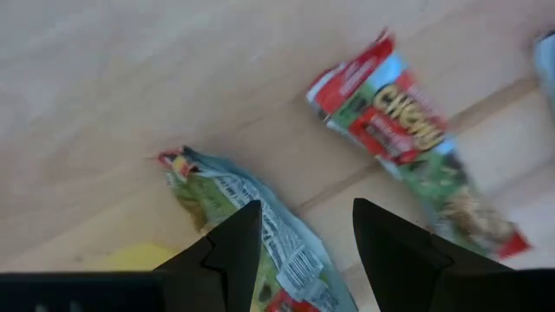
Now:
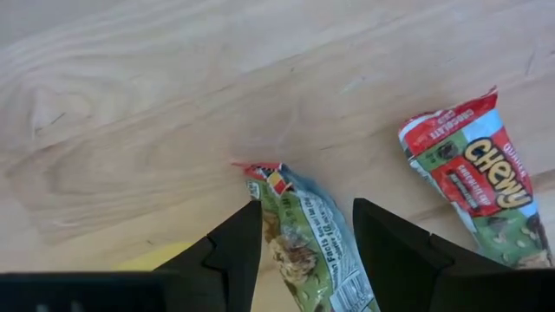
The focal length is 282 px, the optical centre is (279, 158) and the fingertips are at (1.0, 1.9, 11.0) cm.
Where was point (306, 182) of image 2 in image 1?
[222, 163]
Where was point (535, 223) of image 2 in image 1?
[450, 158]
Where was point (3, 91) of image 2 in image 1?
out of view
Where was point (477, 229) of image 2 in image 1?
[403, 177]
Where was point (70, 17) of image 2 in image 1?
out of view
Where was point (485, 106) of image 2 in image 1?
[385, 50]
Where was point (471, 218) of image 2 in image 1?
[396, 168]
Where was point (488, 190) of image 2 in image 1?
[404, 135]
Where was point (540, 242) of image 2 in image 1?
[460, 176]
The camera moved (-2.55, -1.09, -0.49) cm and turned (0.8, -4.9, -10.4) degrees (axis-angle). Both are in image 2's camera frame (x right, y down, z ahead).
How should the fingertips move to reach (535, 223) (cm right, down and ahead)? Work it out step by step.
Match in image 1: (450, 158)
Lens distortion: small
With the camera's turn undone = (450, 158) rotated by (-0.8, 4.9, 10.4) degrees = (482, 197)
Parallax in x = 482 - 535 = -53 px
Pixels from centre = 482 - 279 = 203 px
Depth = (focal length * move right - pixels from centre * move ahead) / parallax = (282 * (-2.55) - 203 * (-0.49)) / (-53) = (-719.1 - (-99.47)) / (-53) = -619.63 / (-53) = 11.7 cm
Right of the camera ≈ 10.8 cm
Down from the camera ≈ 2.7 cm
From the fingertips = (right, down, depth) - fingertips = (10.8, 2.7, 11.7) - (1.0, 1.9, 11.0) = (9.8, 0.8, 0.7) cm
Would the fingertips close on that exact spot? no
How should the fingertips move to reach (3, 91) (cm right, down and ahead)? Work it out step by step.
Match in image 1: out of view, so can't triangulate
Estimated depth ≈ 14.4 cm
Right of the camera ≈ -14.3 cm
Down from the camera ≈ -3.5 cm
From the fingertips = (right, down, depth) - fingertips = (-14.3, -3.5, 14.4) - (1.0, 1.9, 11.0) = (-15.3, -5.4, 3.4) cm
Would the fingertips close on that exact spot? no
